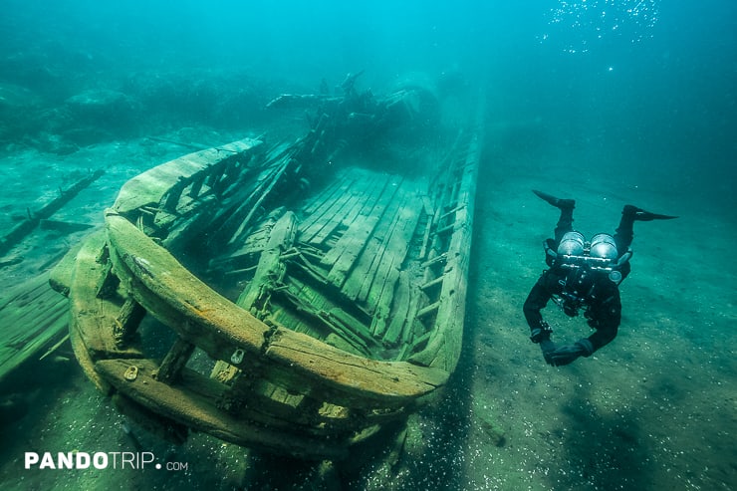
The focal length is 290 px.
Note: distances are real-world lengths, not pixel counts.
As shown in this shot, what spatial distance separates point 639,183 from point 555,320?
16.9 metres

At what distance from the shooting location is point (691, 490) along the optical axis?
3.32m

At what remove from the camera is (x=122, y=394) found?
5.96 ft

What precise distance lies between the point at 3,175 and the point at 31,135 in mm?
3758

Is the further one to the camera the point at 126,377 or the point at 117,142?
the point at 117,142

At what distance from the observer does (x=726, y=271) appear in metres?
8.75

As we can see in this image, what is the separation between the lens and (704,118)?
1236 inches

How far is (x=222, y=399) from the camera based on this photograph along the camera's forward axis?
6.41 feet

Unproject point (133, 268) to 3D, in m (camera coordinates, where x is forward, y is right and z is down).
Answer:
(1.77, -1.41, 0.14)

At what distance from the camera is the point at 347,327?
3.97 m

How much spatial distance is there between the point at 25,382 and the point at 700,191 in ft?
87.2

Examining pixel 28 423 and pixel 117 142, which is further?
pixel 117 142

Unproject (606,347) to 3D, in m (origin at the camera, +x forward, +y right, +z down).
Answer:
(5.39, 4.35, 1.86)

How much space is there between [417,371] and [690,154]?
1336 inches

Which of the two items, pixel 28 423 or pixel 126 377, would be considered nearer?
pixel 126 377

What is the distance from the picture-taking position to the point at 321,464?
3020 mm

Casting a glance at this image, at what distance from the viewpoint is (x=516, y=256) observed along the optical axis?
8070mm

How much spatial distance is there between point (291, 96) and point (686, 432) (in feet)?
38.3

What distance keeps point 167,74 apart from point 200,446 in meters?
24.9

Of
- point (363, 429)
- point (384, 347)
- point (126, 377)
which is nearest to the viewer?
point (126, 377)

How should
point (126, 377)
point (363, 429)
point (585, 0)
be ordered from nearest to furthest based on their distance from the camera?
point (126, 377)
point (363, 429)
point (585, 0)

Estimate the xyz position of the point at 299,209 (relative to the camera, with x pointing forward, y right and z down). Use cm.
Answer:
(712, -167, -87)

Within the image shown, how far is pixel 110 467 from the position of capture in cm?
290
